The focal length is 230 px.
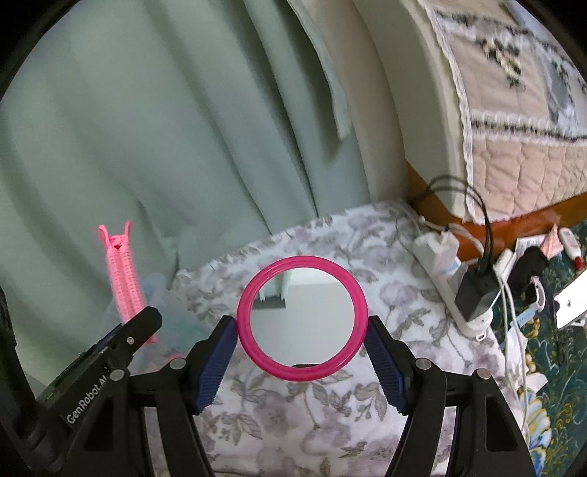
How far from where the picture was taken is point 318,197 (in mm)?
445

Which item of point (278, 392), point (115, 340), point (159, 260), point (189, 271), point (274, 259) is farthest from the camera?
point (189, 271)

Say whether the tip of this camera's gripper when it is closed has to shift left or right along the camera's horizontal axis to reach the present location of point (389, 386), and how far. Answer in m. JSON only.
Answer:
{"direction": "right", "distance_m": 0.036}

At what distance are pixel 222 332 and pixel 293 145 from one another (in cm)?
35.5

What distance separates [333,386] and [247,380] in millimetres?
136

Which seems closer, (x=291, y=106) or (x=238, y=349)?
(x=291, y=106)

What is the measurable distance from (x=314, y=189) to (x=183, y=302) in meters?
0.408

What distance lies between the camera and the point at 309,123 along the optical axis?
1.051ft

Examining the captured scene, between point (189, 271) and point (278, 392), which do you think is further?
point (189, 271)

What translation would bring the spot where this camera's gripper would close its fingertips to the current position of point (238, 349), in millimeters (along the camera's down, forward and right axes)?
(120, 228, -102)

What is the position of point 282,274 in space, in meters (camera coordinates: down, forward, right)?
(0.009, 0.125, -0.008)

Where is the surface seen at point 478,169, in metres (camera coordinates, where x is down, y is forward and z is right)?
(-0.113, 0.201, 0.230)

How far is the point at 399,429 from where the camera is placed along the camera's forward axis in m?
0.186

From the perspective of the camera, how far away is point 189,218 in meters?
0.449

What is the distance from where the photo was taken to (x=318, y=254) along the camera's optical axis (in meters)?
0.434

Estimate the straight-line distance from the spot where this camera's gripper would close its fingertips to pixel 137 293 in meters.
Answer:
0.121

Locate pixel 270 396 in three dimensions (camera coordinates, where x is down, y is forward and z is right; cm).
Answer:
(19.8, 27.9, -3.8)

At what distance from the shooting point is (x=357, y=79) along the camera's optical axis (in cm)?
27.0

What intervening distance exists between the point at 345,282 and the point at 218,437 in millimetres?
328

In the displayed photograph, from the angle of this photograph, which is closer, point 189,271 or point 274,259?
point 274,259

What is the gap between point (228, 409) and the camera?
28.2 centimetres

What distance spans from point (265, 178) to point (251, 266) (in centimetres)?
19.8

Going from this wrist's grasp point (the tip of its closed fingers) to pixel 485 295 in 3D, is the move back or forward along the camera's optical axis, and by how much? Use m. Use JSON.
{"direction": "forward", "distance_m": 0.042}

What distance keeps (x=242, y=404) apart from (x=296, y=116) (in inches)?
17.84

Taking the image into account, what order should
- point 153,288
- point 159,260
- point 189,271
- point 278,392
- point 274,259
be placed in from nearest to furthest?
point 278,392
point 153,288
point 274,259
point 159,260
point 189,271

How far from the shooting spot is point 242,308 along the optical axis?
4.61 inches

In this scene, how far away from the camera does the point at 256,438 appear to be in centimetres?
23.6
